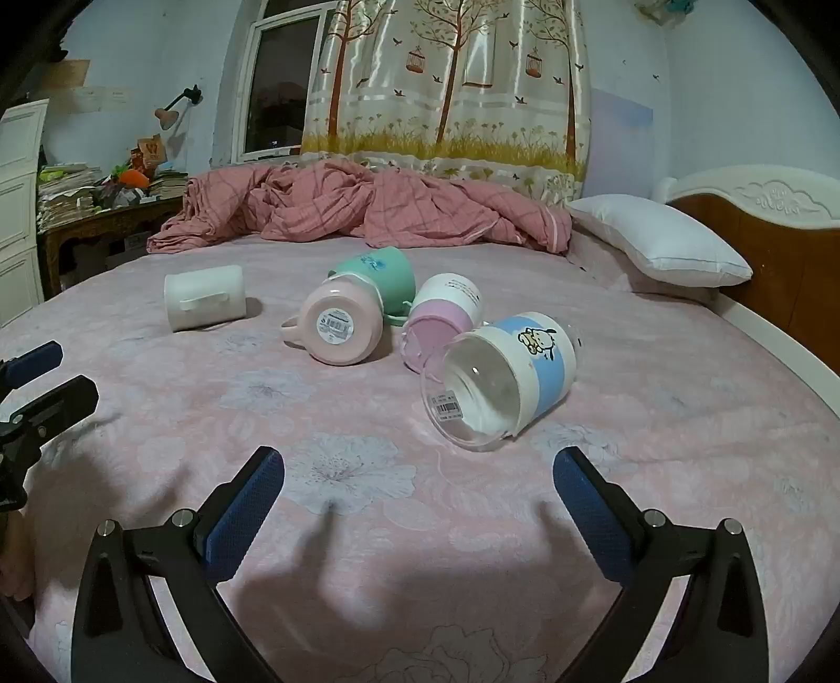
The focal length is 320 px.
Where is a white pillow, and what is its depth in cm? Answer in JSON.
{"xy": [662, 245], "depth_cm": 56.4}
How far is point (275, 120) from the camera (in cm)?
125.5
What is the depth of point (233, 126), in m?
1.24
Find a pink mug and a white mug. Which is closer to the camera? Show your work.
Pink mug: at (342, 326), depth ≈ 29.2 cm
White mug: at (205, 302), depth ≈ 32.7 cm
Depths: 29.2 < 32.7
Answer: pink mug
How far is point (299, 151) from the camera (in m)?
1.24
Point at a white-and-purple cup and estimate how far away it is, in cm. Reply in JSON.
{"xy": [441, 321], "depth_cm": 27.3}
